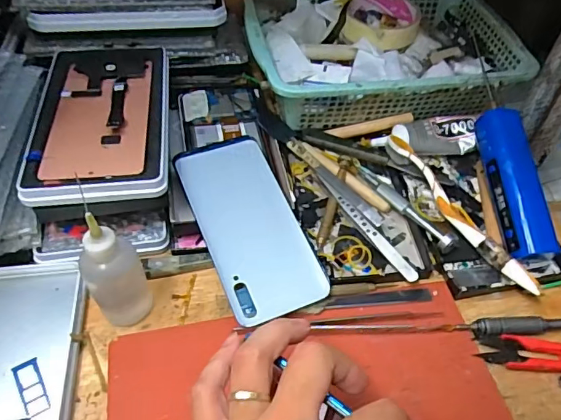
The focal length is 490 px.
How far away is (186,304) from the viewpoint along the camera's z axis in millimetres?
364

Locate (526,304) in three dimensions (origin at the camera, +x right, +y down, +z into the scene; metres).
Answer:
(0.192, 0.074, 0.374)

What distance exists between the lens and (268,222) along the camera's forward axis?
382 mm

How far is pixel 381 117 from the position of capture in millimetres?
469

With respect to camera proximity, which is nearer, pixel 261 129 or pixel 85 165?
pixel 85 165

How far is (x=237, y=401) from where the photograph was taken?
0.233m

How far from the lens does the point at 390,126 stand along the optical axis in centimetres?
46.5

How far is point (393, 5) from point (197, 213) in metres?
0.334

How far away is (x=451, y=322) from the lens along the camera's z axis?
1.158 ft

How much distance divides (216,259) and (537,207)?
0.841 feet

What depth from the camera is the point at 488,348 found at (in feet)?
1.138

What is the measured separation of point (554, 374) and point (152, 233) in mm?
315

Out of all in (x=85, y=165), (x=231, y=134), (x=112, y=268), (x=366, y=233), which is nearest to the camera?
(x=112, y=268)

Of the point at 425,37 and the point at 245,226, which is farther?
the point at 425,37

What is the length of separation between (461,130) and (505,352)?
0.710 ft

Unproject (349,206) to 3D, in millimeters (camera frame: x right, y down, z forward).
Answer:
(58, -3, 406)

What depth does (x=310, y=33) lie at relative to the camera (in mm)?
521

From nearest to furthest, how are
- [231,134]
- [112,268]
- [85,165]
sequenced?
[112,268] < [85,165] < [231,134]

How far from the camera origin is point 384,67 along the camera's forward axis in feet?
1.578

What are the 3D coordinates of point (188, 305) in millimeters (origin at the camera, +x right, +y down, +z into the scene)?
(-68, 71, 363)

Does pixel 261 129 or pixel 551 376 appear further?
pixel 261 129

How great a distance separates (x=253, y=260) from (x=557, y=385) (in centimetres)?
23.2

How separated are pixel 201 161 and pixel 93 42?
0.161m
